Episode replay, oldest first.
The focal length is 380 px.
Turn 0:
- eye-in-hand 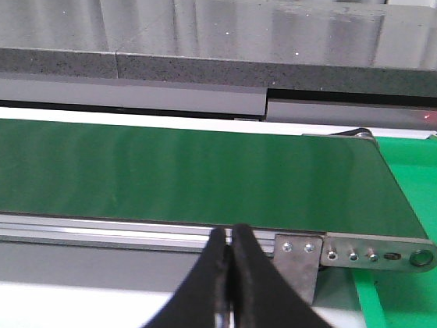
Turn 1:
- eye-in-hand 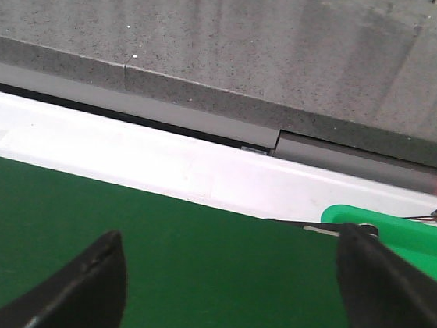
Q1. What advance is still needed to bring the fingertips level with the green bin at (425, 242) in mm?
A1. Roughly 299 mm.

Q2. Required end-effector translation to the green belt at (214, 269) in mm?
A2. 16 mm to the left, 141 mm down and 176 mm forward.

